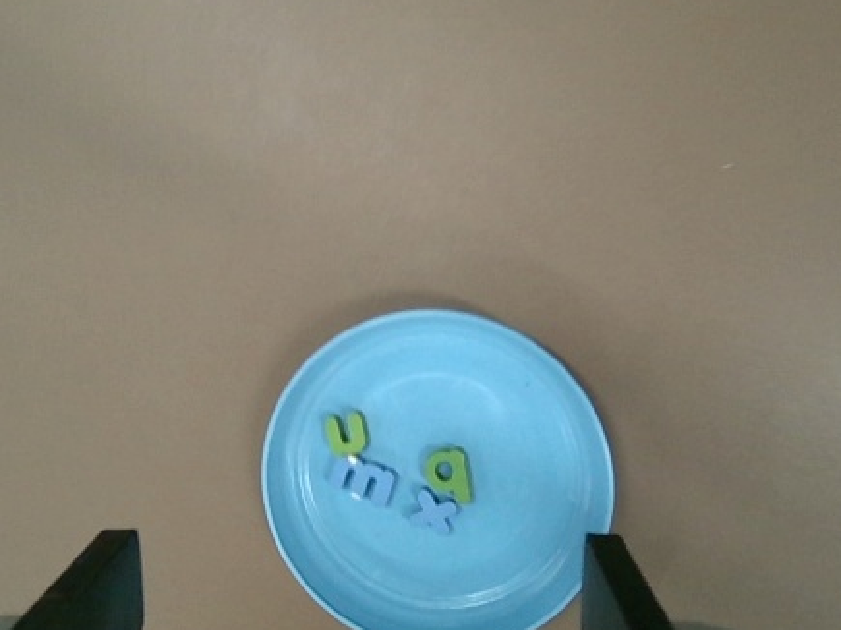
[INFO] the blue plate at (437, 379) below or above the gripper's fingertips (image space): Above.
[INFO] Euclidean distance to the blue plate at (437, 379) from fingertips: 27.5 cm.
